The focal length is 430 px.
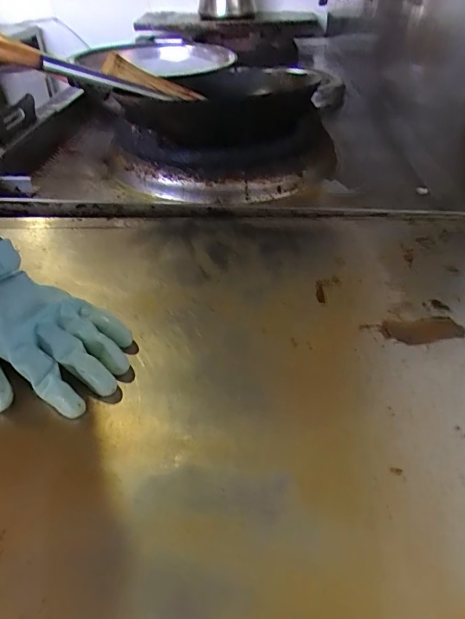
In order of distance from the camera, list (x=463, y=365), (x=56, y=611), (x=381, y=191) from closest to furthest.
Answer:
(x=56, y=611) < (x=463, y=365) < (x=381, y=191)

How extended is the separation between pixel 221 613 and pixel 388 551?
104mm

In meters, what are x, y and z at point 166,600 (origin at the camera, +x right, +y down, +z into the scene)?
(-0.037, 0.164, 0.246)

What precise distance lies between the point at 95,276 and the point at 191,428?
226 mm

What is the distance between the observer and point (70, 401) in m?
0.332

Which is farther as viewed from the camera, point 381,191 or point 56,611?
point 381,191

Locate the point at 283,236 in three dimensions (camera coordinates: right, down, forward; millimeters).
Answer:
(62, -88, 515)

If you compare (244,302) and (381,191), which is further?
(381,191)

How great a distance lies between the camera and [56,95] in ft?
5.329

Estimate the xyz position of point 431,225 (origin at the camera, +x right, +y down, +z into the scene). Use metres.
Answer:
(0.245, -0.104, 0.529)

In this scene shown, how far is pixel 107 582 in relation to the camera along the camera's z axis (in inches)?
9.97

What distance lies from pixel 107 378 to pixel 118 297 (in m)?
0.118

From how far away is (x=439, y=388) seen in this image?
13.84 inches

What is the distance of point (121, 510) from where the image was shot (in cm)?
28.4

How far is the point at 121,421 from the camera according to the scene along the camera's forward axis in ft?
1.095

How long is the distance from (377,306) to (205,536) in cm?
26.4

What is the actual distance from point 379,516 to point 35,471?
23.5 centimetres

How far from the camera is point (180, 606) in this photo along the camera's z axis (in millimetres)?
243

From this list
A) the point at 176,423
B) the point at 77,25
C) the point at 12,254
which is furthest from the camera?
the point at 77,25

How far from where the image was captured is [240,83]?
0.838 m

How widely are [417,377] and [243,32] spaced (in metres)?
1.302

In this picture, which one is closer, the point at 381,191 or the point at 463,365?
the point at 463,365

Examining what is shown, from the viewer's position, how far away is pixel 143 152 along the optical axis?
664 millimetres
